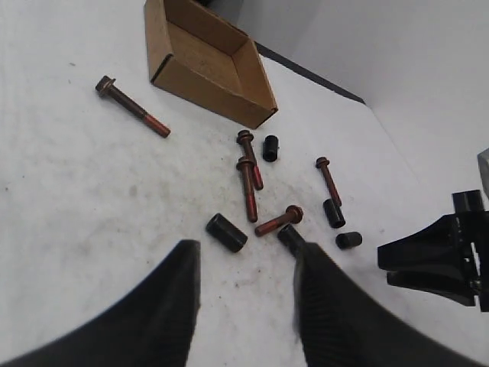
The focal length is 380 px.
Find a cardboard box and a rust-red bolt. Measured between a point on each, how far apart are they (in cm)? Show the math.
Cardboard box: at (202, 60), depth ≈ 49.4 cm
Rust-red bolt: at (245, 164), depth ≈ 39.4 cm
Difference across the image ≈ 14.8 cm
Depth difference = 49.4 - 39.4 = 10.0 cm
Total distance = sqrt(difference across the image^2 + depth difference^2) = sqrt(14.8^2 + 10.0^2) = 17.9 cm
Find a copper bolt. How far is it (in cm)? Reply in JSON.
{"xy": [294, 214], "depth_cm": 39.7}
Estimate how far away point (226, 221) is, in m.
0.318
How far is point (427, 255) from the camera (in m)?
0.323
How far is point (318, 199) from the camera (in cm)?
47.7
